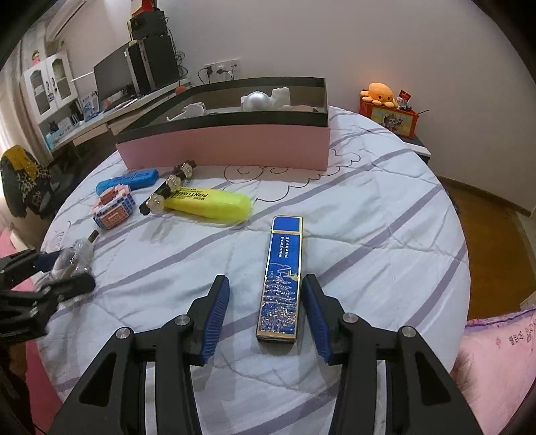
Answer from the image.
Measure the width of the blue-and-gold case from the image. 1.9 cm
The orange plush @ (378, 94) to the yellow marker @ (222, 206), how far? 111.5 cm
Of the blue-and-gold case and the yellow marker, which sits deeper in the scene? the yellow marker
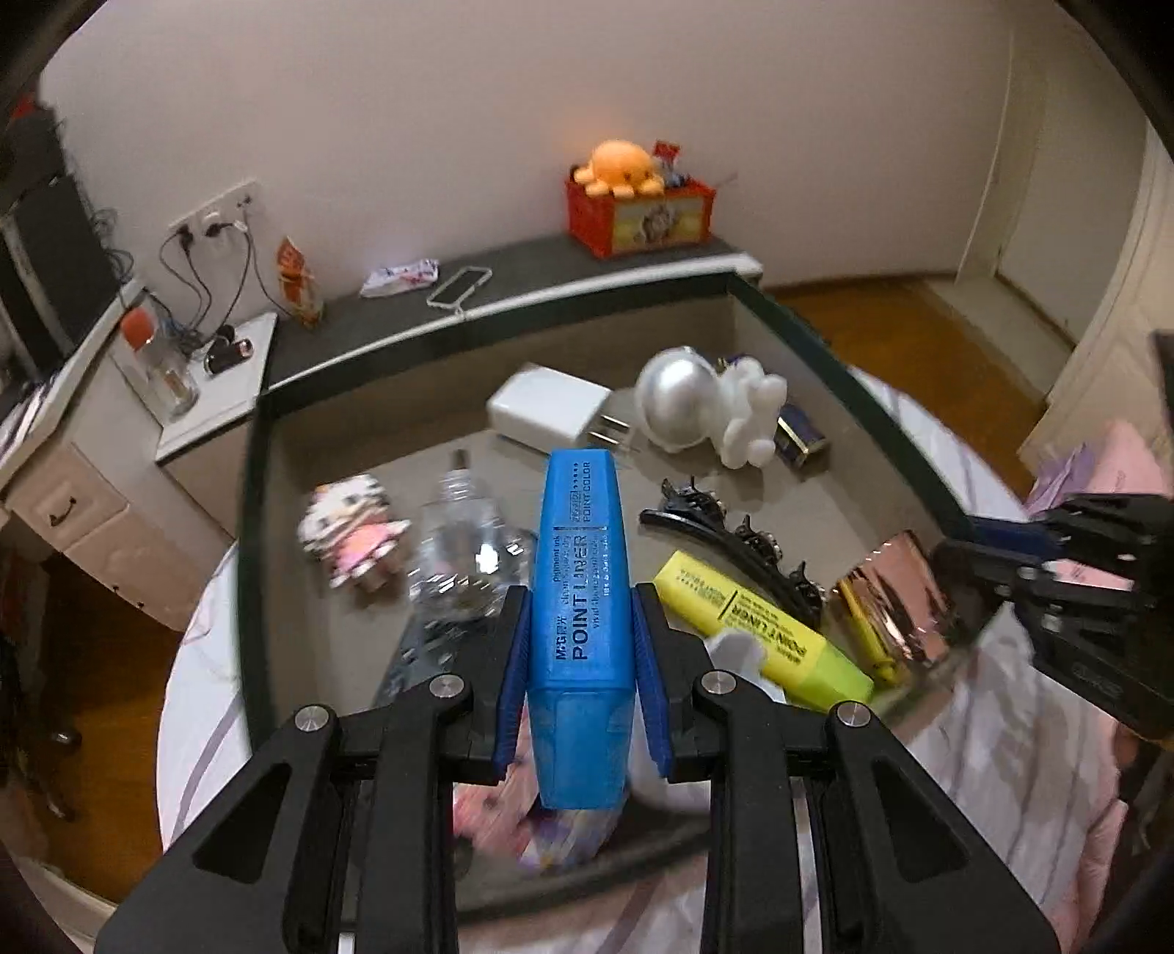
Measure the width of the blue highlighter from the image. 2.3 cm
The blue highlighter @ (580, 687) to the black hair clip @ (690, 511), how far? 11.7 cm
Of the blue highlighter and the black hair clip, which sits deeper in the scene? the black hair clip
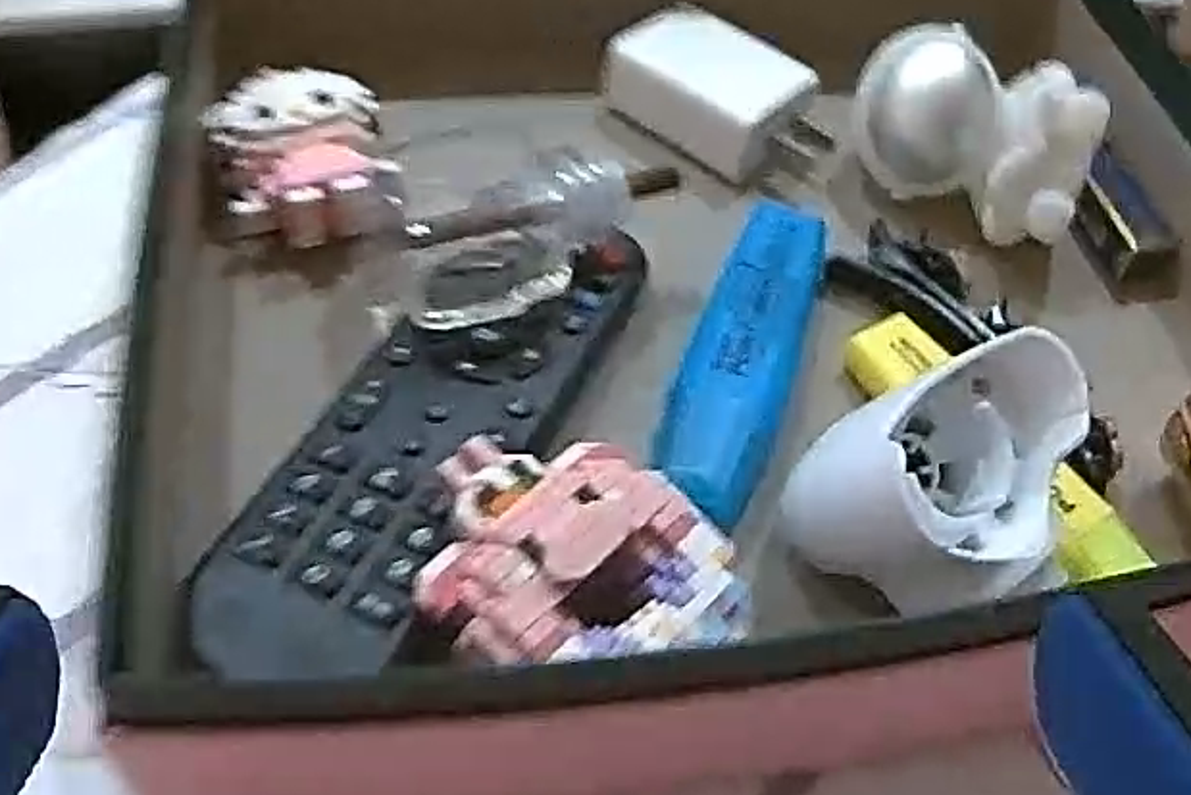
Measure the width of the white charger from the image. 5.5 cm
